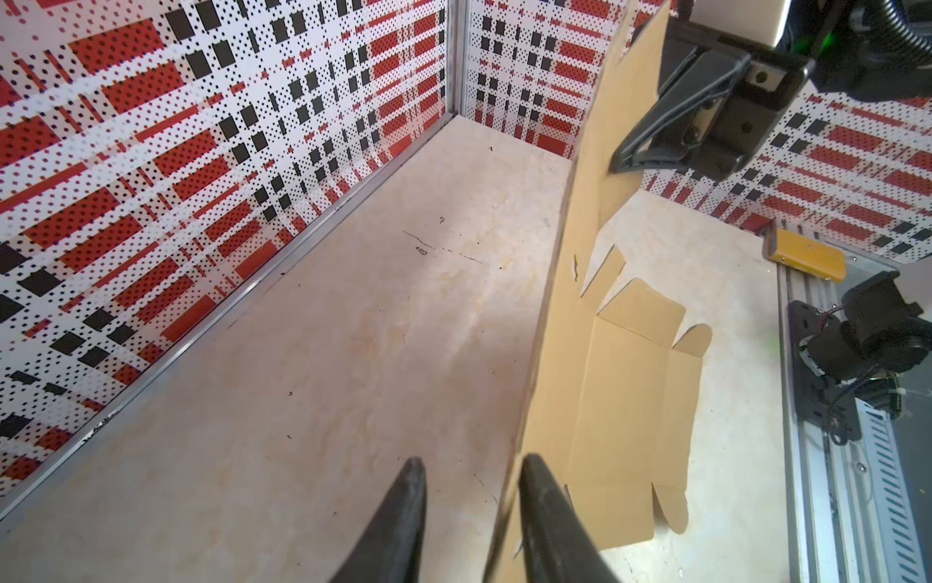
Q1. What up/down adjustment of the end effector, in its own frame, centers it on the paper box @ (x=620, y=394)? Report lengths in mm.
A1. down by 143 millimetres

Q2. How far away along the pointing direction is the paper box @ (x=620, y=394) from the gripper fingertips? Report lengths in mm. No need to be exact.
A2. 180 millimetres

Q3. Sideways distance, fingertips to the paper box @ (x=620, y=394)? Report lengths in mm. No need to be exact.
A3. right by 147 millimetres

